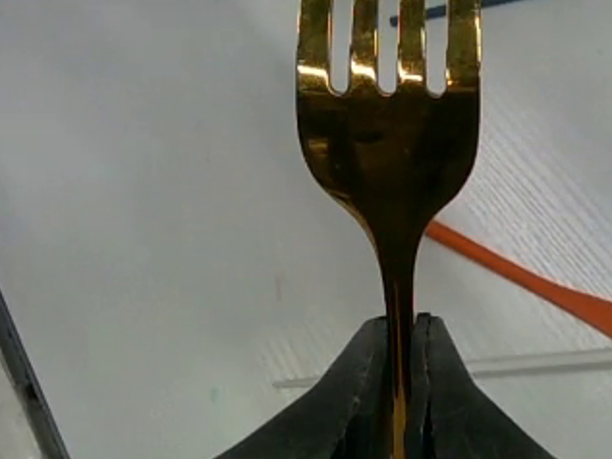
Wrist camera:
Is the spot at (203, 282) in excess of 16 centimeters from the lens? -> yes
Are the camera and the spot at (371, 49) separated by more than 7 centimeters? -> yes
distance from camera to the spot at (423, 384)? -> 10.4 centimeters
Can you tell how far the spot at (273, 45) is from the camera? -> 39.7 centimeters
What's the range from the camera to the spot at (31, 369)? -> 39.5 centimeters
